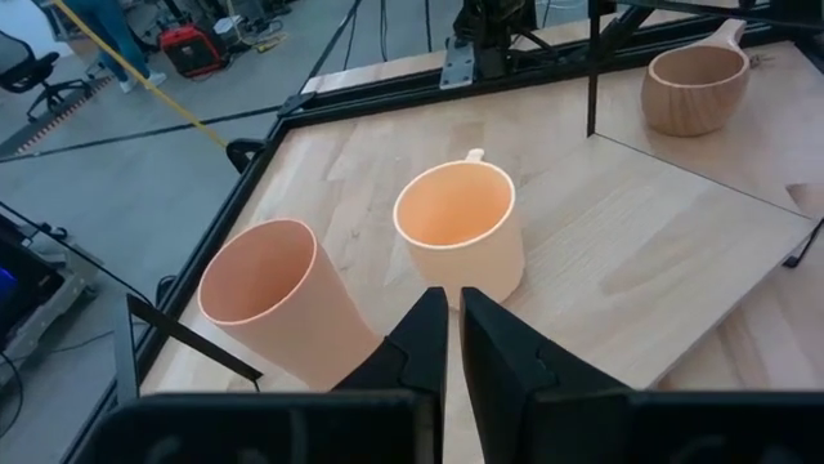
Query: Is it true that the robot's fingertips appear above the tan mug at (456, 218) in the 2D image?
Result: No.
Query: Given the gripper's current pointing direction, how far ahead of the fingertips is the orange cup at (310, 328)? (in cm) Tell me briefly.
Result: That'd be 11 cm.
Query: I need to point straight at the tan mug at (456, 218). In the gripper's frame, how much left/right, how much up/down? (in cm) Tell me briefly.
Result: You'd move 2 cm right and 5 cm down.
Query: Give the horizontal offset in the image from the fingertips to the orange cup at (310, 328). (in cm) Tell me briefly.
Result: Just about 7 cm left.
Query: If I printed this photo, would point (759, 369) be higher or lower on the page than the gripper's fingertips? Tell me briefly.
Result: In the photo, point (759, 369) appears lower than the gripper's fingertips.
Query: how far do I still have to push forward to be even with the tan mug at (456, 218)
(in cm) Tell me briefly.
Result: 23 cm ahead.
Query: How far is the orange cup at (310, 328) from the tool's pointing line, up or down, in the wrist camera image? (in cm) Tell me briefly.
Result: 8 cm down in the tool frame.
